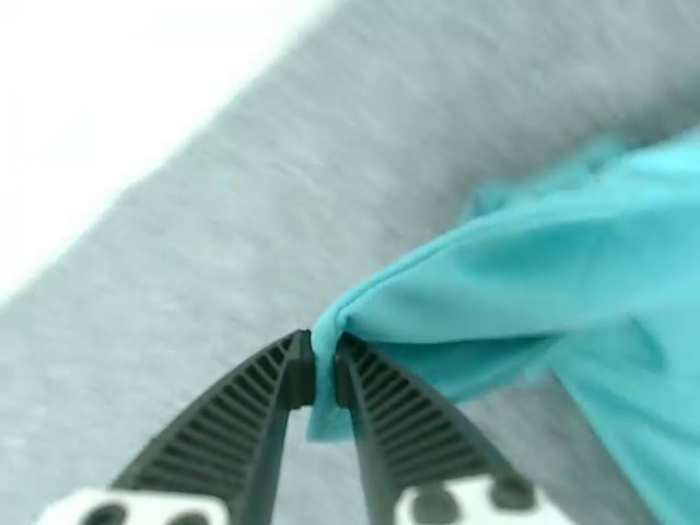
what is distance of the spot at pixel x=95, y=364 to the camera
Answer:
Roughly 0.388 m from the viewpoint.
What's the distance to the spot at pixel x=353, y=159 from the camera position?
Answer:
Its depth is about 0.348 m.
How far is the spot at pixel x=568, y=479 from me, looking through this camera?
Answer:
0.263 m, roughly.
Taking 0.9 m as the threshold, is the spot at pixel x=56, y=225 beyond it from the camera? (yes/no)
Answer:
no
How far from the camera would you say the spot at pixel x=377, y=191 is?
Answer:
I'd say 0.336 m.
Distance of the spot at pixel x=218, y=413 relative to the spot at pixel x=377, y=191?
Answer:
I get 0.256 m.
